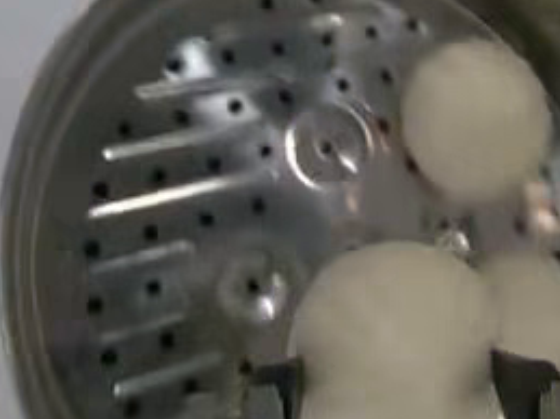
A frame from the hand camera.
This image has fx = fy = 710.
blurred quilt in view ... No
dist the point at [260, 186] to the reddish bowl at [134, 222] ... No reddish bowl visible
depth of the tray at [171, 236] ... 32.2 cm
